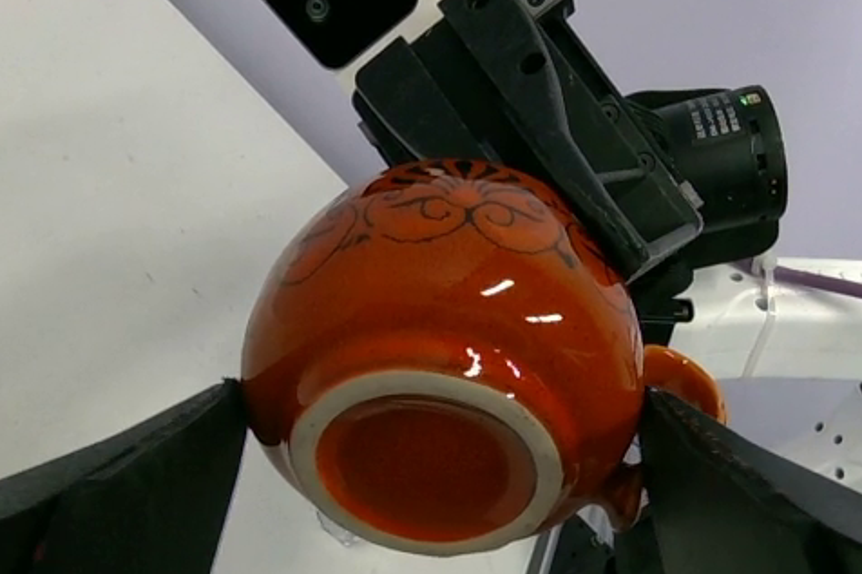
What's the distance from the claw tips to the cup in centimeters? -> 3.7 cm
